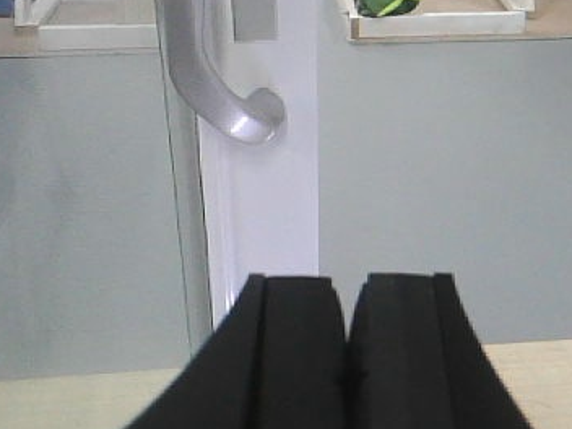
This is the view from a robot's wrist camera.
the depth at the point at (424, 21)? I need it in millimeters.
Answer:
I'd say 2798 mm.
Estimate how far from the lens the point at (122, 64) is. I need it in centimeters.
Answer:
It's about 52.5 cm away.
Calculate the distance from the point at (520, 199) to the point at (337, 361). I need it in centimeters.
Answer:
They're about 187.3 cm apart.
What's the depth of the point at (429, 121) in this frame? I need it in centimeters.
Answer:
Looks like 226.4 cm.
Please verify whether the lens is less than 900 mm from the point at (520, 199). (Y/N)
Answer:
N.
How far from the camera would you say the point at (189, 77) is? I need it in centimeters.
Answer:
Looks like 38.9 cm.
